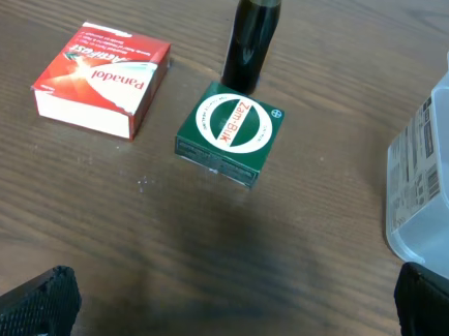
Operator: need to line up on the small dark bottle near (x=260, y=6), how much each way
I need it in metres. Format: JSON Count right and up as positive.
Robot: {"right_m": 0.022, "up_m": 0.068}
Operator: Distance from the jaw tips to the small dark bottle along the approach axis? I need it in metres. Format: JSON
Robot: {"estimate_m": 0.187}
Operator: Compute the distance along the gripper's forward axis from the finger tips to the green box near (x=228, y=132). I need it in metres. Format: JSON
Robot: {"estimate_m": 0.151}
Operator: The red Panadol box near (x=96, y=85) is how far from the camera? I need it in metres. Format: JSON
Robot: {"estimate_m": 0.234}
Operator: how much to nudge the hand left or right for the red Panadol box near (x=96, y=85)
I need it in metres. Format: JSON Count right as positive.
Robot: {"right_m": -0.092}
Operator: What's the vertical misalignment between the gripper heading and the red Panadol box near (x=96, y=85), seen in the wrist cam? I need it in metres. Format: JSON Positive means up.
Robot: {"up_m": 0.019}
